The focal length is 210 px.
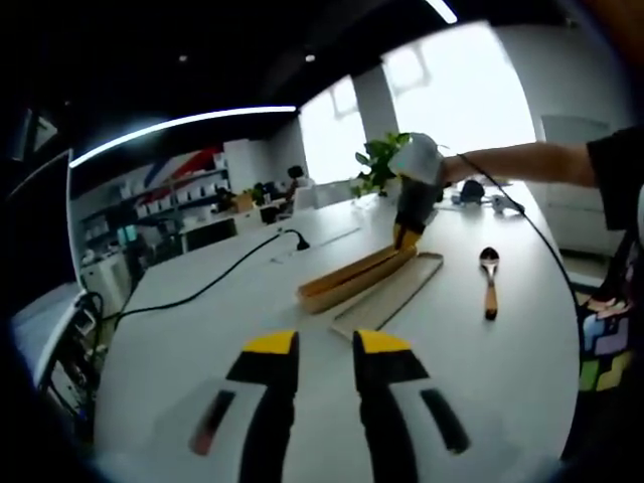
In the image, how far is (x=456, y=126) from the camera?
183.5cm

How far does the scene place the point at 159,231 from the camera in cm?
347.8

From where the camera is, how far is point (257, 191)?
10.167ft

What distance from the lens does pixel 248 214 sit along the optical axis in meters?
2.69

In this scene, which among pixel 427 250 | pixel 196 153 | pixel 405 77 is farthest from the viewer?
pixel 196 153

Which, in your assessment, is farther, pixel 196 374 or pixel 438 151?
pixel 438 151

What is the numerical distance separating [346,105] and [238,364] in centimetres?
368.2

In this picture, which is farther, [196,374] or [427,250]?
[427,250]

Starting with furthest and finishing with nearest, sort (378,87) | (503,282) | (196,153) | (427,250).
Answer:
(196,153) → (378,87) → (427,250) → (503,282)

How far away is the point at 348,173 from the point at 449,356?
355.4 centimetres

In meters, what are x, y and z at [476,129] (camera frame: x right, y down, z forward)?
(1.629, -1.204, 1.658)

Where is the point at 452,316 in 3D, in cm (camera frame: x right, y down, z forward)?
(14.1, 8.9, 19.9)

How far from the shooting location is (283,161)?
489.3 cm

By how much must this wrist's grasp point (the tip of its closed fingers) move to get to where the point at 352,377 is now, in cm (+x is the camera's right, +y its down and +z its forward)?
(2.4, 7.4, 3.3)

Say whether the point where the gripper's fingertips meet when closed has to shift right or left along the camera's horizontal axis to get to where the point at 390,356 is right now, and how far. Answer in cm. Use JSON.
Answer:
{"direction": "right", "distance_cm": 3.1}

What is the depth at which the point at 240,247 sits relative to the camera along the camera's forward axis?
2.387 ft

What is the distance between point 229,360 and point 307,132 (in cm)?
442.7

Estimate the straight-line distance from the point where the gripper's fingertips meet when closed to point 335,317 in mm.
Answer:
131

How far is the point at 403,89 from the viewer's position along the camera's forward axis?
212.4 cm

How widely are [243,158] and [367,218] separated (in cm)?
485.1

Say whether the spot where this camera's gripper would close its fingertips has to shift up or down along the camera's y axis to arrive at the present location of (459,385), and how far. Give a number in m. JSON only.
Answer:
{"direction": "down", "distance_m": 0.069}

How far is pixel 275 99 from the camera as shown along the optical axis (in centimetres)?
348.2

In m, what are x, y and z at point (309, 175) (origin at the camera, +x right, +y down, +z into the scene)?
(-0.409, -1.341, 4.333)

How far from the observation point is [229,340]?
0.751ft

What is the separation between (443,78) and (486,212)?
2.26 metres

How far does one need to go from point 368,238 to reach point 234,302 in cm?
35.9

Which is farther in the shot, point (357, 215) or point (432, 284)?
point (357, 215)
